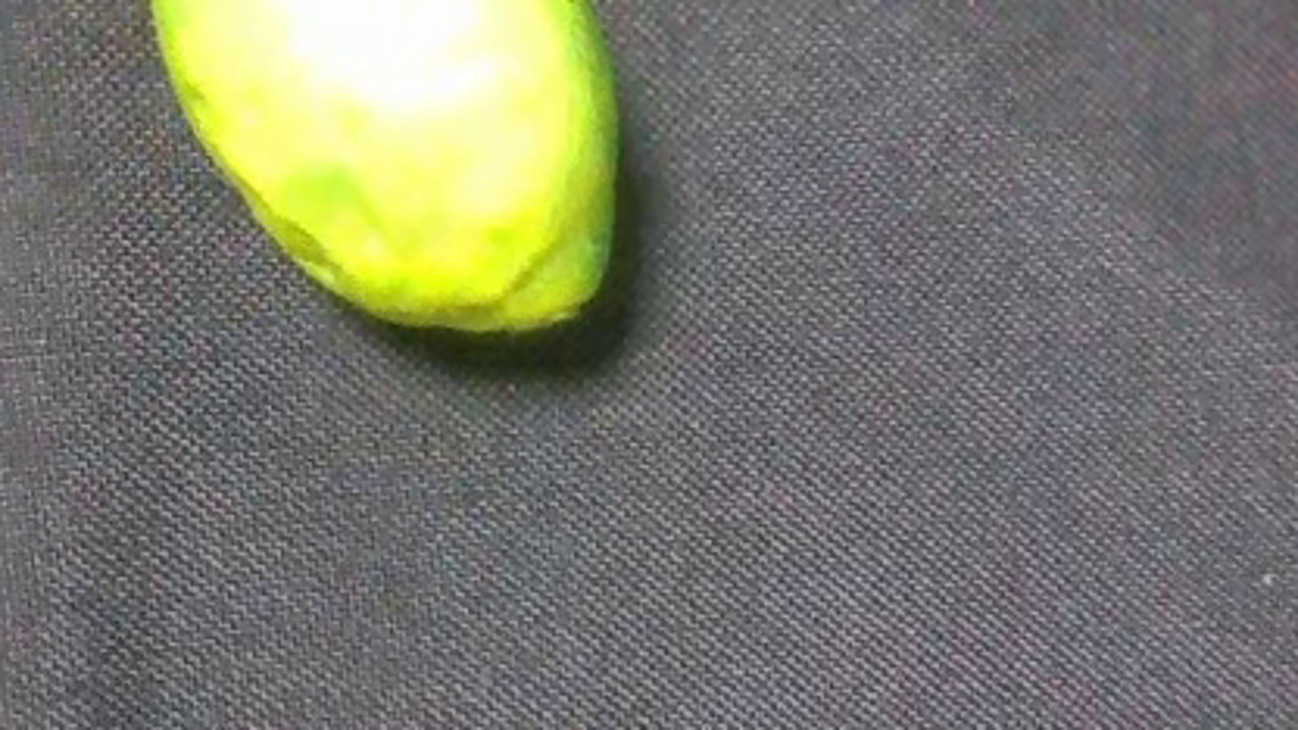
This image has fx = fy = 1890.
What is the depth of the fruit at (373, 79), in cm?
27.7
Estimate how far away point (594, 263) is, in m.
0.291
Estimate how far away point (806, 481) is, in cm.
33.3
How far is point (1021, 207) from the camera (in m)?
0.339
